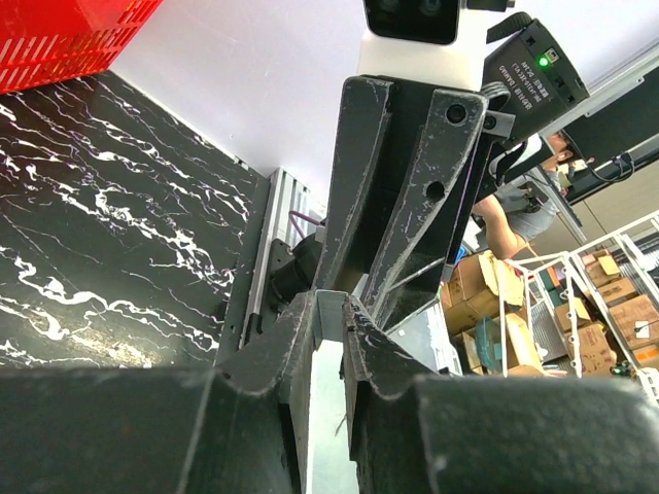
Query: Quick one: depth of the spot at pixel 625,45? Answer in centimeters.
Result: 69.3 cm
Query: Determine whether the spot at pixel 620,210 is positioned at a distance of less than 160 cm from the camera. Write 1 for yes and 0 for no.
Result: 0
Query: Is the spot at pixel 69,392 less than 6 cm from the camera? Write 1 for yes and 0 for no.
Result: 1
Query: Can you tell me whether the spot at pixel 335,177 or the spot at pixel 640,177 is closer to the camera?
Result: the spot at pixel 335,177
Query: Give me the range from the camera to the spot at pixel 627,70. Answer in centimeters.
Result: 71.2 cm
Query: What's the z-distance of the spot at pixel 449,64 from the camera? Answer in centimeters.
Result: 17.5 cm
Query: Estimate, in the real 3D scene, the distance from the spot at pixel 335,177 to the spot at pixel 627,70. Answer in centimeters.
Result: 80.5 cm
